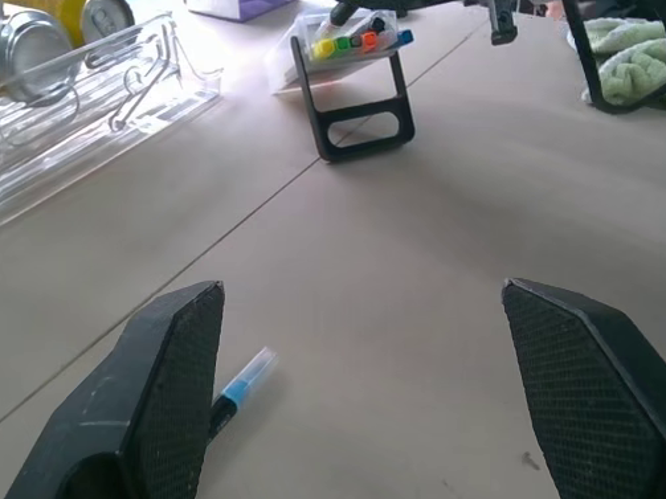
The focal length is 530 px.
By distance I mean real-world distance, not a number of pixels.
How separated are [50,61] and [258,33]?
0.288 metres

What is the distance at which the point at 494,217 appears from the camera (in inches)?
13.66

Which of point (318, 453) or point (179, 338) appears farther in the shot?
point (318, 453)

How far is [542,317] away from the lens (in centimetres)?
8.9

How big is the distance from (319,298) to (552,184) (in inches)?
7.82

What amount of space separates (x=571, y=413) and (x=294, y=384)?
181 mm

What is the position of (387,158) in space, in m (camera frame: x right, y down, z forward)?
(0.042, -0.069, 0.404)

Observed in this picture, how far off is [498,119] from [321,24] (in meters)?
0.171

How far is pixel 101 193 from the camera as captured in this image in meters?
0.366

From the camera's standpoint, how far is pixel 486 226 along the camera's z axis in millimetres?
340

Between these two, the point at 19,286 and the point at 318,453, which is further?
the point at 19,286

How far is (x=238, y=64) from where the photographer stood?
52.4 cm

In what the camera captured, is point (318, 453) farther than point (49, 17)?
No

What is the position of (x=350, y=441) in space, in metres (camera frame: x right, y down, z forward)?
(0.008, 0.084, 0.223)

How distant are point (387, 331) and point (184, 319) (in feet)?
0.660

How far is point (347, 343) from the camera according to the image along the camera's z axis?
0.869ft

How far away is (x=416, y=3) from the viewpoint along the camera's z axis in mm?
325

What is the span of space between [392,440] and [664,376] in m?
0.173

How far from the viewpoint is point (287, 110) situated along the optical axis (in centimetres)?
45.6

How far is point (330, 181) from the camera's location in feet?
1.244

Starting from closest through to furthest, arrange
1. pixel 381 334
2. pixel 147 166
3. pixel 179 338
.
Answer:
1. pixel 179 338
2. pixel 381 334
3. pixel 147 166

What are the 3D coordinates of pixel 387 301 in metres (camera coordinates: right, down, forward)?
(0.030, 0.029, 0.288)

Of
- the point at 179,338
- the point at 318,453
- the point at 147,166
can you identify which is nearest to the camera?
the point at 179,338
